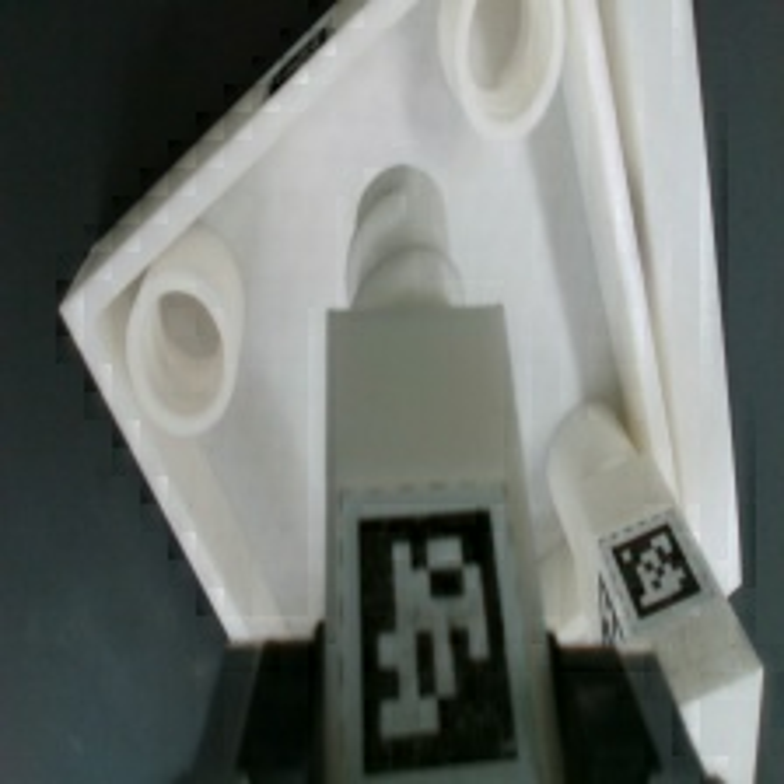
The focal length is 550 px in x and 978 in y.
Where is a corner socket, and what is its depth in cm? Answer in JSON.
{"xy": [176, 334], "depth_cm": 19.7}
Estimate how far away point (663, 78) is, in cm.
17.4
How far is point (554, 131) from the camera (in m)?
0.200
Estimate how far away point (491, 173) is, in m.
0.202
